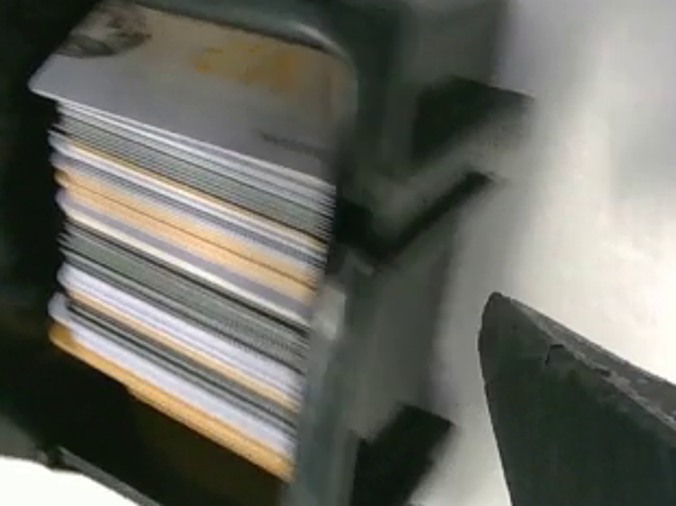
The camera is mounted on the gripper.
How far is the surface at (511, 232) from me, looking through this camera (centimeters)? Around 20.5 cm.
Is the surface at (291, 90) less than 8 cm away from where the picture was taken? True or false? False.
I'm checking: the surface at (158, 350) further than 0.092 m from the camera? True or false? True.
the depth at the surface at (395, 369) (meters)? Around 0.186 m.
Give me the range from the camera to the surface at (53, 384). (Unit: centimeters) Around 23.8 cm.
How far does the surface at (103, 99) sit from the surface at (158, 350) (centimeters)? Around 6.5 cm.
